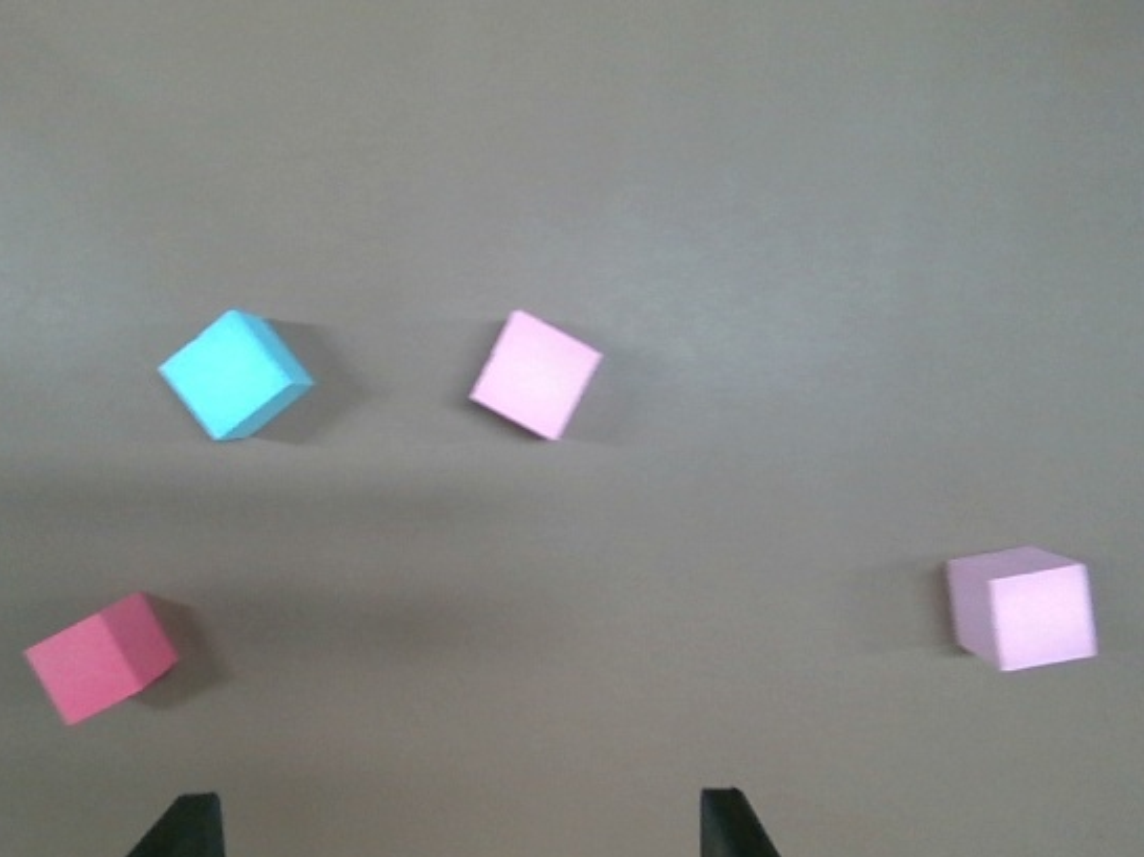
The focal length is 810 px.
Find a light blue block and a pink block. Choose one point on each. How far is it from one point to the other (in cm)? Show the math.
Light blue block: pixel (235, 376), depth: about 50.5 cm
Pink block: pixel (1023, 617), depth: about 50.8 cm
Gap across the image: about 51.8 cm
Depth gap = 50.8 - 50.5 = 0.3 cm
Straight-line distance = sqrt(gap across the image^2 + depth gap^2) = sqrt(51.8^2 + 0.3^2) = 51.8 cm
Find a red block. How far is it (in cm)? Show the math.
Pixel: (110, 654)
Edge pixels: (83, 621), (123, 697)
Size in the image = sqrt((123 - 83)^2 + (697 - 621)^2) = 86 px
Real size: about 5.7 cm
Distance = focal length * real size / size in the image = 810 * 5.7 / 86 = 53.7 cm
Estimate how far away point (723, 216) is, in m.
0.54
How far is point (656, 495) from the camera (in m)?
0.57
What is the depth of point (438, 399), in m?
0.56
